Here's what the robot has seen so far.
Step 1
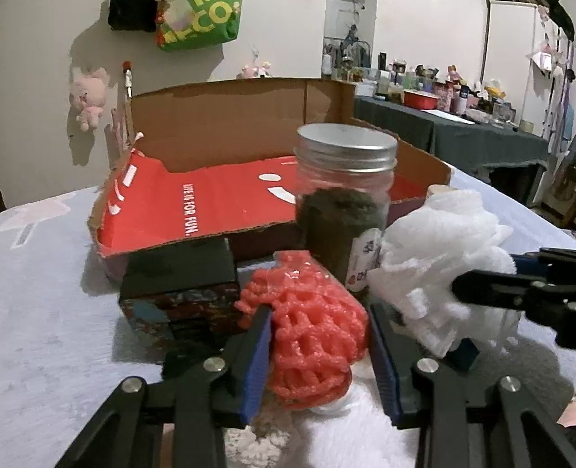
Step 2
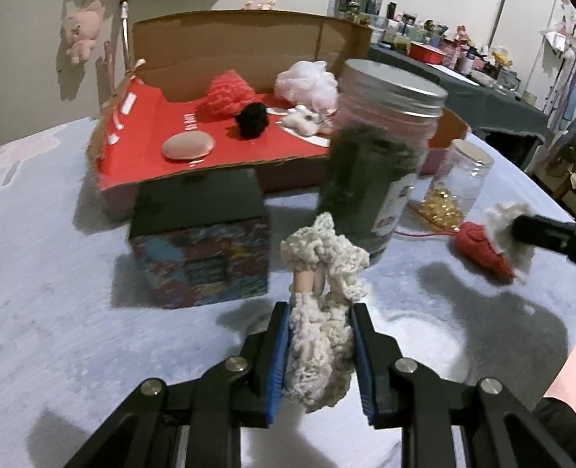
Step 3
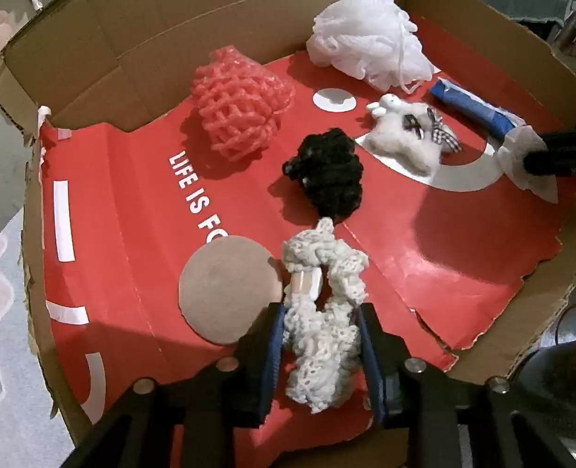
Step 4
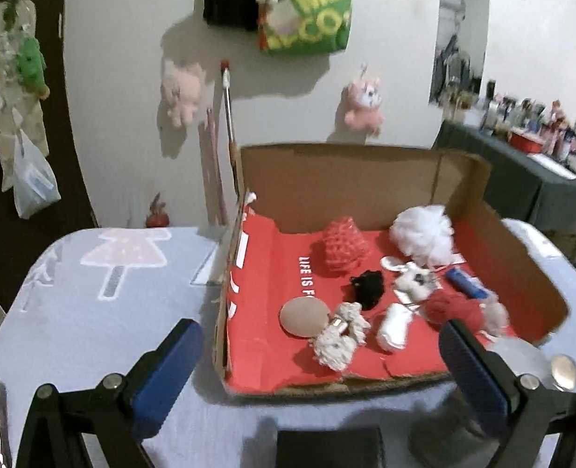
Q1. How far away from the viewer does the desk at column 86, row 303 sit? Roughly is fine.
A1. Approximately 31 centimetres

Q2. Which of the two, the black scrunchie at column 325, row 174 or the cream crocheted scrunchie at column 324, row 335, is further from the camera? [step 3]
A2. The black scrunchie

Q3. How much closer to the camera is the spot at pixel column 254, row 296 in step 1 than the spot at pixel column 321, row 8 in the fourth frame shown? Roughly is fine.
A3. 61 centimetres

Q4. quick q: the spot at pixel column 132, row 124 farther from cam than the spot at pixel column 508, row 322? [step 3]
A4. Yes

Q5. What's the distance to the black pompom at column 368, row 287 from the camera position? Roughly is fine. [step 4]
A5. Approximately 29 centimetres

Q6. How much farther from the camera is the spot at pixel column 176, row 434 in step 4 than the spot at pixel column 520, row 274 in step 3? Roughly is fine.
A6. 7 centimetres

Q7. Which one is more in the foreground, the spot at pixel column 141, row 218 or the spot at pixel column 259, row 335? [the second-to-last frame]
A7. The spot at pixel column 259, row 335

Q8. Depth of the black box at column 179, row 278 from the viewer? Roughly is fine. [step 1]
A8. Approximately 14 centimetres

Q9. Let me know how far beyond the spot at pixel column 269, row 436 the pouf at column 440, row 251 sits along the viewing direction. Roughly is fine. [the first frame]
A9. Approximately 3 centimetres

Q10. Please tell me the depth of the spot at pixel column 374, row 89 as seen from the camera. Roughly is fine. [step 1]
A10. Approximately 126 centimetres

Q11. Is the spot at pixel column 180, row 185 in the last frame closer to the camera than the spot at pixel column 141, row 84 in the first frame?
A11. No

